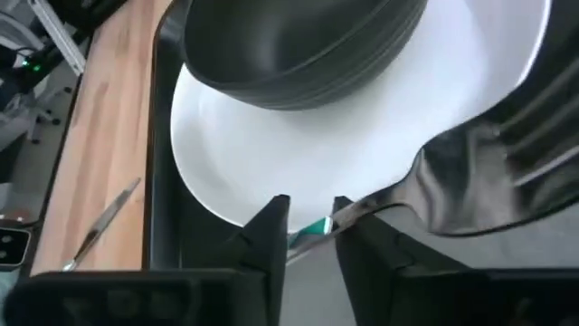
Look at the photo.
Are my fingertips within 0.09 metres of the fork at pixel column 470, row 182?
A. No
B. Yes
B
